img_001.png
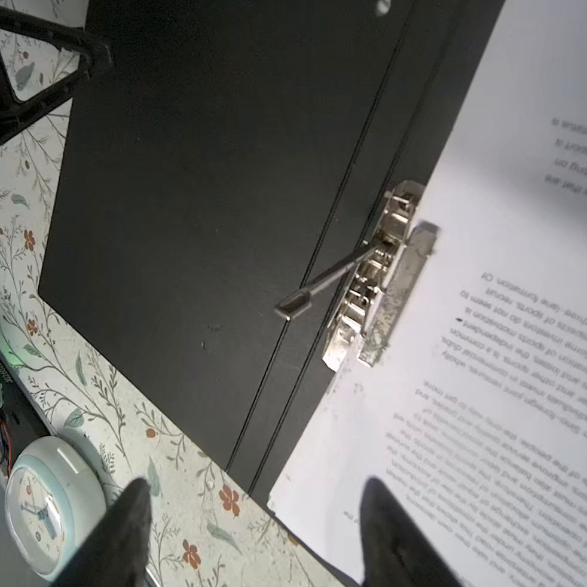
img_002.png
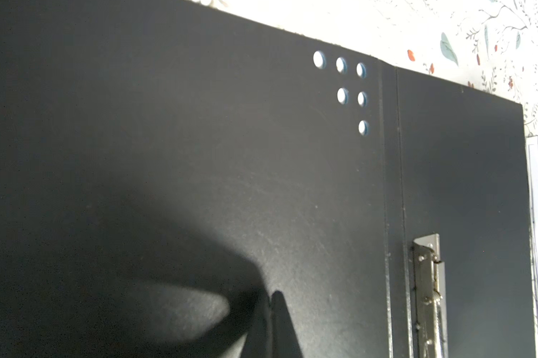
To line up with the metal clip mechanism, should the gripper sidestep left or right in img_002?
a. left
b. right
b
